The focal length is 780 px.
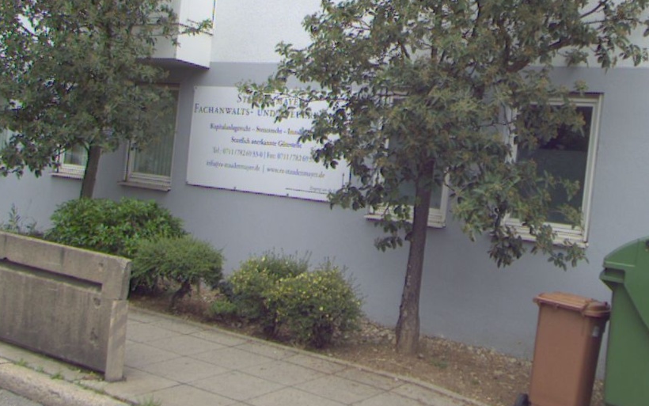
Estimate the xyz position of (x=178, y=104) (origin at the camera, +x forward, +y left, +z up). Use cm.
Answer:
(1043, 190, 124)

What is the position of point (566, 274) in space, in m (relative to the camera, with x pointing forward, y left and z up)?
(7.17, -2.28, -0.64)

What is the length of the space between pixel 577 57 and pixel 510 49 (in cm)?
116

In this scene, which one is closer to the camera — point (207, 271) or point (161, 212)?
point (207, 271)

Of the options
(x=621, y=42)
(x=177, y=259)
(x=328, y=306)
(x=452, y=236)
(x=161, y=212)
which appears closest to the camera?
(x=621, y=42)

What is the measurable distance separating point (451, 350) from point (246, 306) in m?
1.96

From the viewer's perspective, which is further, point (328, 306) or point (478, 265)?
point (478, 265)

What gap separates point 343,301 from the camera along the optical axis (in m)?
6.60

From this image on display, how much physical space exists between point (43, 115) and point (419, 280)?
15.9 ft

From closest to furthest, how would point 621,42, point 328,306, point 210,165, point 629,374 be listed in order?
1. point 629,374
2. point 621,42
3. point 328,306
4. point 210,165

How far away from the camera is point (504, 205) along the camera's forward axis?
6.07m

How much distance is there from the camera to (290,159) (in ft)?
30.0

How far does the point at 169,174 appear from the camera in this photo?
35.7ft

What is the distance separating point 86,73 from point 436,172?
3922 millimetres

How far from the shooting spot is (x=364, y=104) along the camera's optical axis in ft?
22.7

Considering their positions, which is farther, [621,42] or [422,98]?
[422,98]

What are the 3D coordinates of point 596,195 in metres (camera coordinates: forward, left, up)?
(7.04, -2.52, 0.07)

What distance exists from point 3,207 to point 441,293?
7.58 m

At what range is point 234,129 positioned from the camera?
9668mm

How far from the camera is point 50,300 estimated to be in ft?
18.7

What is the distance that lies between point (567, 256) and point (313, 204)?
3185mm

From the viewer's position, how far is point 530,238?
290 inches

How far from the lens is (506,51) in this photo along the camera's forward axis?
665 cm
